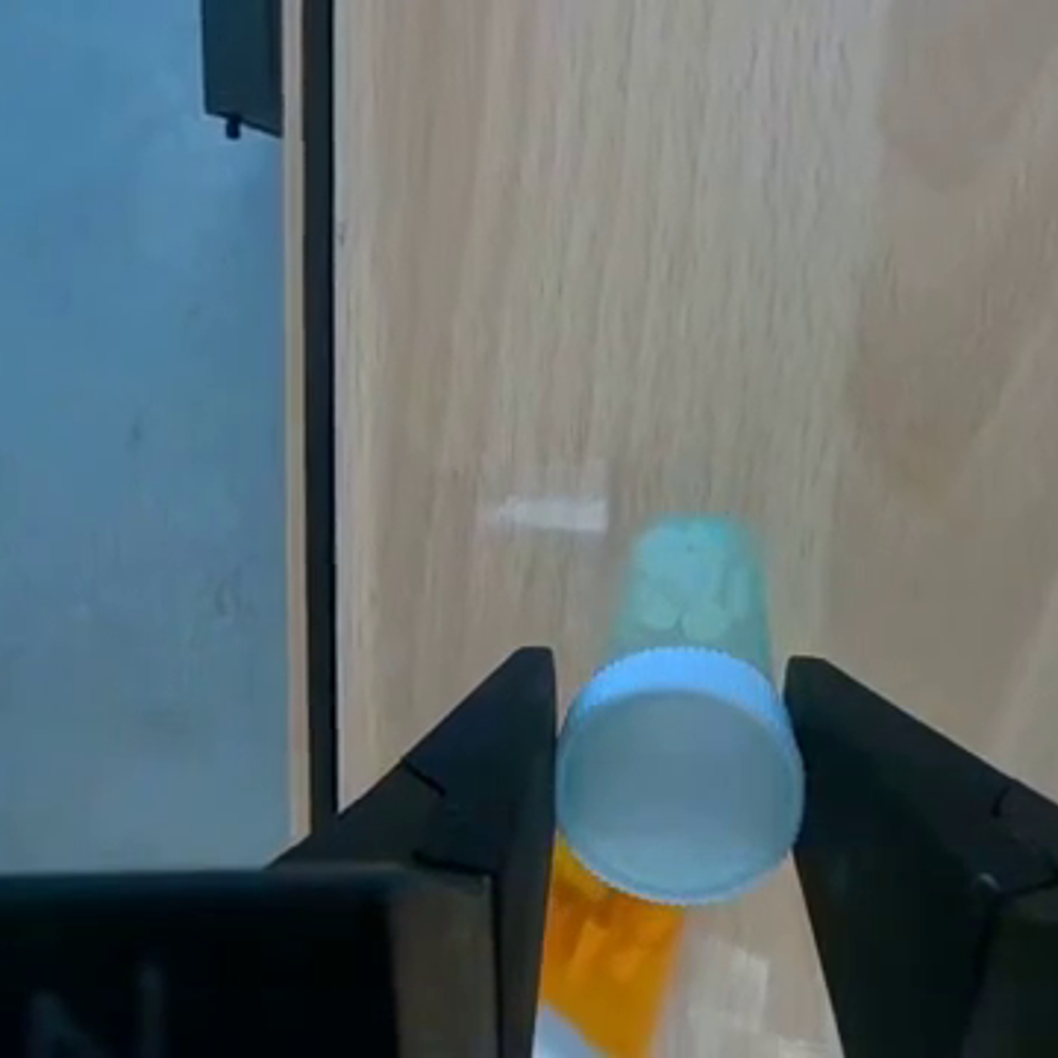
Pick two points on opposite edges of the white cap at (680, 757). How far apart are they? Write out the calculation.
True size ~ 2.5 cm
Endpoints: (680, 648), (680, 903)
Apparent size = 903 - 648 = 255 px
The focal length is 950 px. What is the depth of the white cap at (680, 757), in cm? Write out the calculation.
Depth = focal length * true size / apparent size = 950 * 2.5 / 255 = 9.3 cm
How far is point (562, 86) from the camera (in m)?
0.158
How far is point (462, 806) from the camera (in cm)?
6.8
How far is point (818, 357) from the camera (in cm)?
15.6
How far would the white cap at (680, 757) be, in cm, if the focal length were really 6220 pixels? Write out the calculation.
Depth = focal length * true size / apparent size = 6220 * 2.5 / 255 = 61.0 cm
